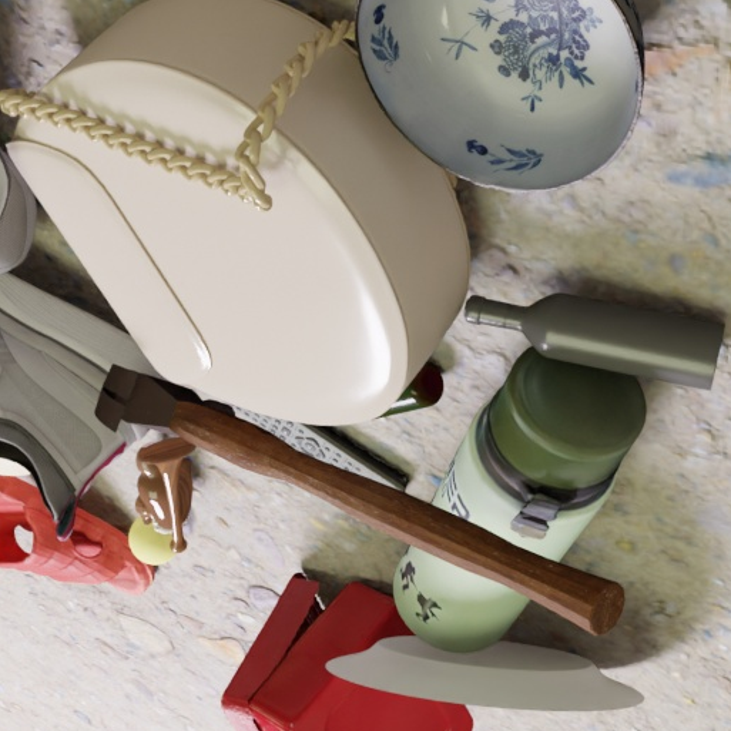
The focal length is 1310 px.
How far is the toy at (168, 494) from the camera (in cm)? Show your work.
Edges: (177, 436), (172, 552)
Actual span across the line of sight: about 8.0 cm
Span in pixels = sqrt((177 - 172)^2 + (552 - 436)^2) = 116 px
Depth = focal length * actual span / span in pixels = 1310 * 8.0 / 116 = 90.3 cm
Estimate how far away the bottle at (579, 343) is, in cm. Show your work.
Edges: (464, 305), (720, 354)
Actual span across the line of sight: about 11.7 cm
Span in pixels = sqrt((720 - 464)^2 + (354 - 305)^2) = 261 px
Depth = focal length * actual span / span in pixels = 1310 * 11.7 / 261 = 58.7 cm
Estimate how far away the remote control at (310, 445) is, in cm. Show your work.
Edges: (229, 407), (409, 478)
Actual span across the line of sight: about 11.8 cm
Span in pixels = sqrt((409 - 229)^2 + (478 - 407)^2) = 193 px
Depth = focal length * actual span / span in pixels = 1310 * 11.8 / 193 = 80.1 cm
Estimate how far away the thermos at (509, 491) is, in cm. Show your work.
Edges: (591, 367), (442, 650)
Actual span across the line of sight: about 16.7 cm
Span in pixels = sqrt((591 - 442)^2 + (650 - 367)^2) = 320 px
Depth = focal length * actual span / span in pixels = 1310 * 16.7 / 320 = 68.4 cm
